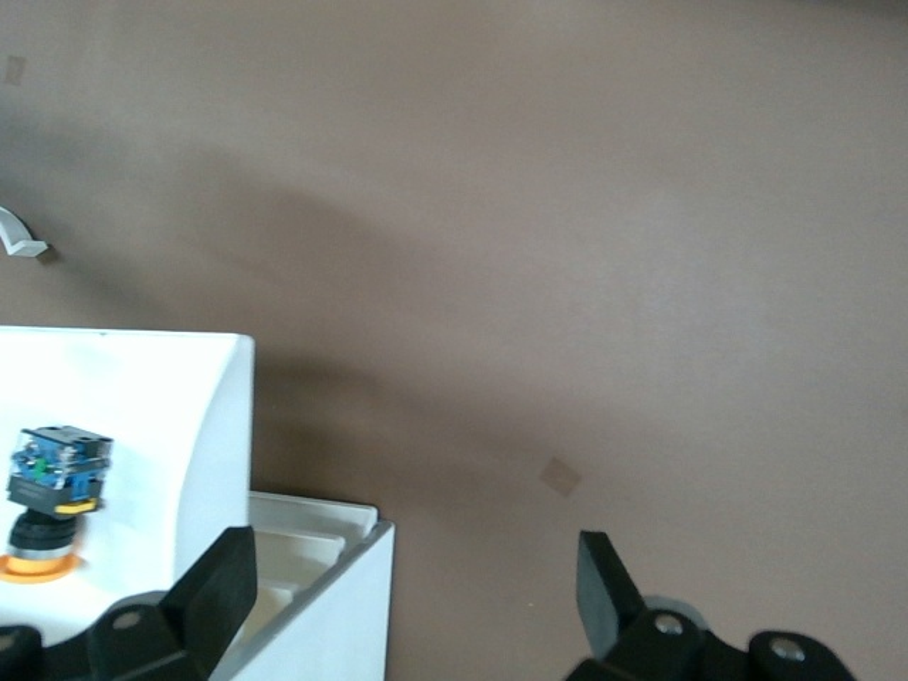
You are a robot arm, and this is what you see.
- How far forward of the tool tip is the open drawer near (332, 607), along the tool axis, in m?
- 0.186 m
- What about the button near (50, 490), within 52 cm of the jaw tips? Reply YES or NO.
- YES
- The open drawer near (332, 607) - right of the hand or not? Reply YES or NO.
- NO
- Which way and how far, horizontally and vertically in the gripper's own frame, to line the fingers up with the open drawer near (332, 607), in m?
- 0.071 m to the left / 0.140 m down
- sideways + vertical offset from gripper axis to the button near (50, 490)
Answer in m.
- 0.203 m to the left / 0.032 m down
